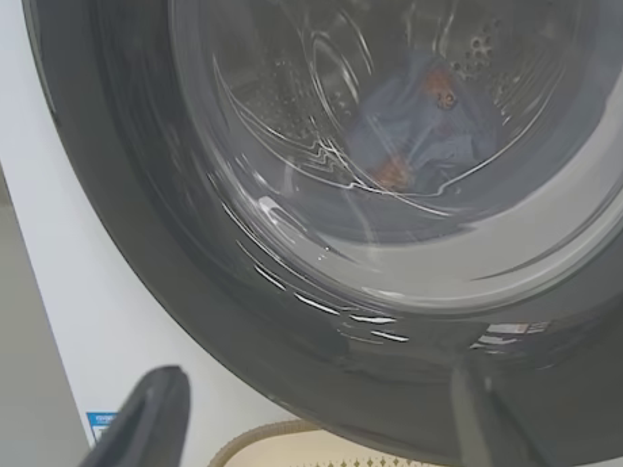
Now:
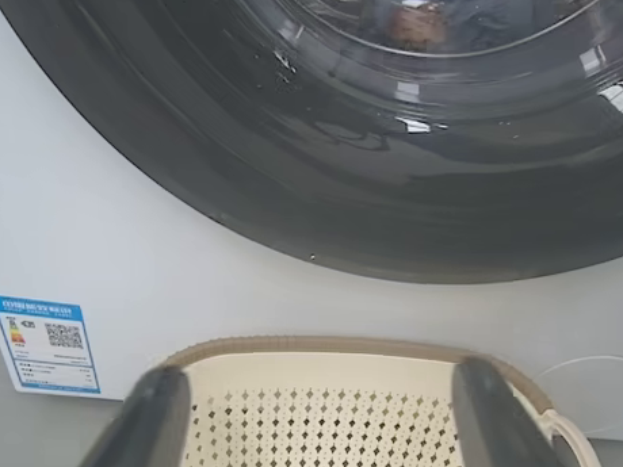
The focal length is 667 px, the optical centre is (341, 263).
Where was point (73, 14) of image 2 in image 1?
[142, 199]
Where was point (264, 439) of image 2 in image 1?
out of view
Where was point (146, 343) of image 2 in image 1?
[207, 439]
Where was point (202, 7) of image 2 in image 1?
[226, 182]
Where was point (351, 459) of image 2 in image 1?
out of view
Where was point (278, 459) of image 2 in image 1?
out of view
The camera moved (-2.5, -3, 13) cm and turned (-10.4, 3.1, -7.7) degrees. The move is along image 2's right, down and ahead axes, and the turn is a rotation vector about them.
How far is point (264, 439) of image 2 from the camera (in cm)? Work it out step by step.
Match in image 1: out of view, so can't triangulate
Estimated depth ≈ 50.8 cm
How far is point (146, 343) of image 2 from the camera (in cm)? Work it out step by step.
Match in image 1: (207, 439)
Lens distortion: small
Corrected for the turn = (207, 439) rotated by (10.4, -3.1, 7.7) degrees = (159, 294)
Shift in y = 294 - 343 = -49 px
Pixels from centre = 294 - 263 = 31 px
Depth = (focal length × move down - pixels from centre × move ahead) / shift = (667 × (-3) - 31 × 13) / (-49) = (-2001 - 403) / (-49) = -2404 / (-49) = 49.1 cm
